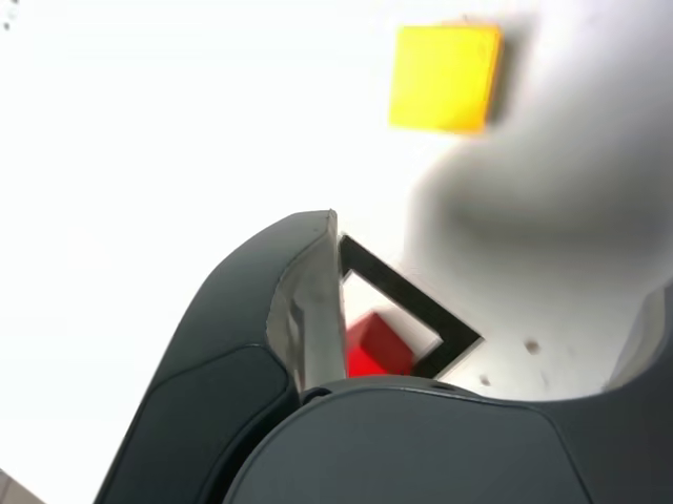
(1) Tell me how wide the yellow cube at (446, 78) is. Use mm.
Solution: The yellow cube at (446, 78) is approximately 41 mm in width.
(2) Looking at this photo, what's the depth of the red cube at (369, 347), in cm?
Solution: The estimated depth of the red cube at (369, 347) from the camera is 23.6 cm.
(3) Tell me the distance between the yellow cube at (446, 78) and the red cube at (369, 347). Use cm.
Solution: The straight-line distance between the yellow cube at (446, 78) and the red cube at (369, 347) is 14.6 cm.
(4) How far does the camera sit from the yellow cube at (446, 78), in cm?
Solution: The yellow cube at (446, 78) is at a depth of 16.6 cm.
